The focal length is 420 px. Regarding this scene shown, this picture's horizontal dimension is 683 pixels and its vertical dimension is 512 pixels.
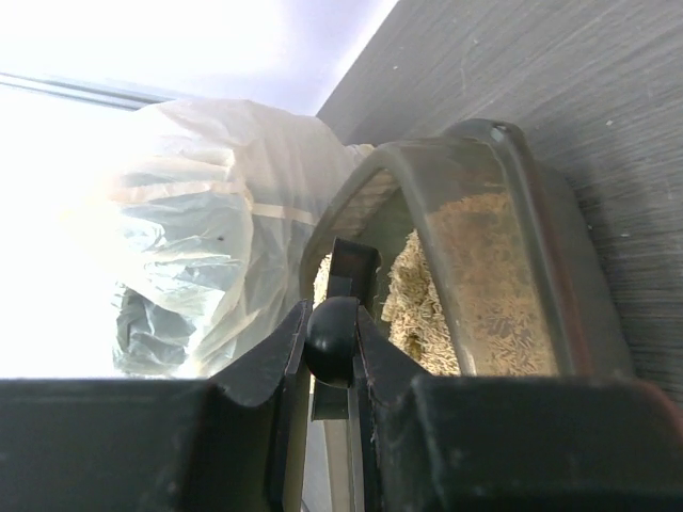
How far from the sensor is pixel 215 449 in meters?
0.039

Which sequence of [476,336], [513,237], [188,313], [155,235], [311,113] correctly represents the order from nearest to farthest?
[476,336], [513,237], [155,235], [188,313], [311,113]

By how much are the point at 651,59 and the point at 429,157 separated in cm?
12.2

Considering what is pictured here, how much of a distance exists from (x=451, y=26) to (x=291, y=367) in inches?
15.80

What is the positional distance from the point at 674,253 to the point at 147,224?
28.7 cm

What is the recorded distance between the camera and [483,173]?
0.211m

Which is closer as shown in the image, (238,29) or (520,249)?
(520,249)

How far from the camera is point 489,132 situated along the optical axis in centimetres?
22.4

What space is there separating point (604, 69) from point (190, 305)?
30.8cm

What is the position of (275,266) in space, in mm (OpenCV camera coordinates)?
(-52, 5, 367)

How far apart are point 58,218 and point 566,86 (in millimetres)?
332

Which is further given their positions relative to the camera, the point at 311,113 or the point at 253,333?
the point at 311,113

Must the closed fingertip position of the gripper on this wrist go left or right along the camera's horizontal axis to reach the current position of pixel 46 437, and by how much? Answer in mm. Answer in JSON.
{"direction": "left", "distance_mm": 20}

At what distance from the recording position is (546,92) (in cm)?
27.2

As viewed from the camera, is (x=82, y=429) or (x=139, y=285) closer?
(x=82, y=429)

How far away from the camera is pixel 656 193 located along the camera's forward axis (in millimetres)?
201

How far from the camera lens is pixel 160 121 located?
0.329 meters

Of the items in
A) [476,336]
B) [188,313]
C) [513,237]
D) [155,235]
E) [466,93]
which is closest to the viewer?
[476,336]

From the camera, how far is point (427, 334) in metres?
0.339

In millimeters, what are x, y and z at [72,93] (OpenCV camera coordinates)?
(-503, -320, 790)

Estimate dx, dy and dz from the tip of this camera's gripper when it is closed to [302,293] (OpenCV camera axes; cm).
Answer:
(-2.8, 1.2, 23.5)

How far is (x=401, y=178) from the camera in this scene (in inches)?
8.42

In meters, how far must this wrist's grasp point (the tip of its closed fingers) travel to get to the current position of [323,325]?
0.037

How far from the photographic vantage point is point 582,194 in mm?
241

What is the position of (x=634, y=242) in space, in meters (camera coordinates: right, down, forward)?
(0.151, -0.009, 0.209)

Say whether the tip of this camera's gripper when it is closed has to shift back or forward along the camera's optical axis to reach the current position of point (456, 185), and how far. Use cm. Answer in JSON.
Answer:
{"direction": "forward", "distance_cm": 5.6}
